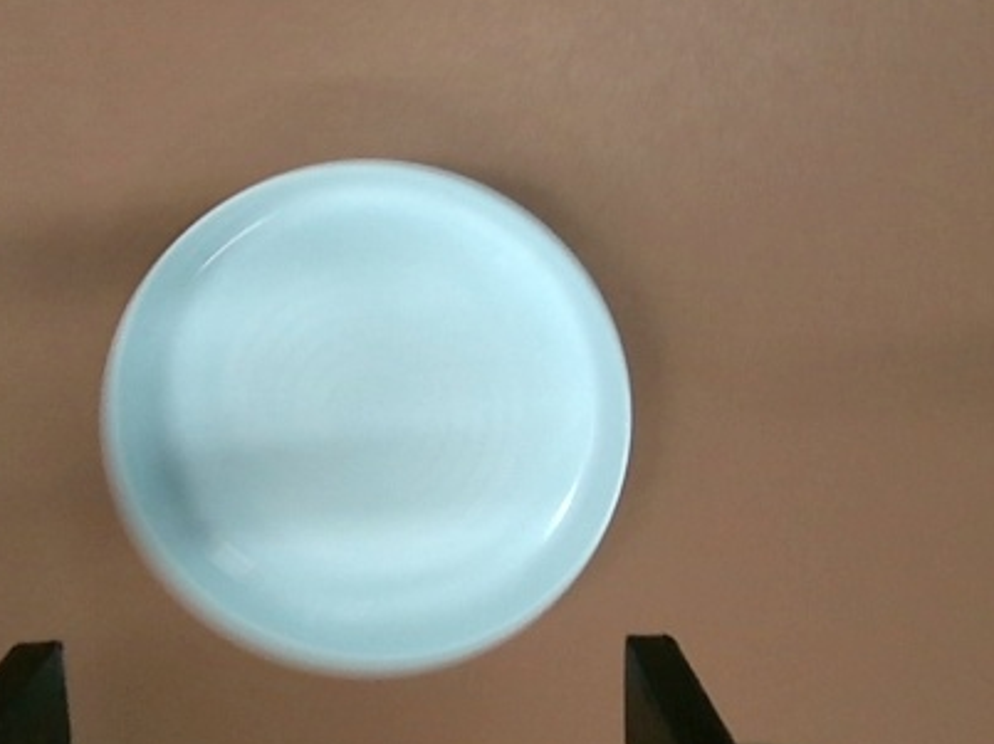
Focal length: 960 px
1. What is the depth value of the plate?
13.7in
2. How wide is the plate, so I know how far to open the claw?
7.4in
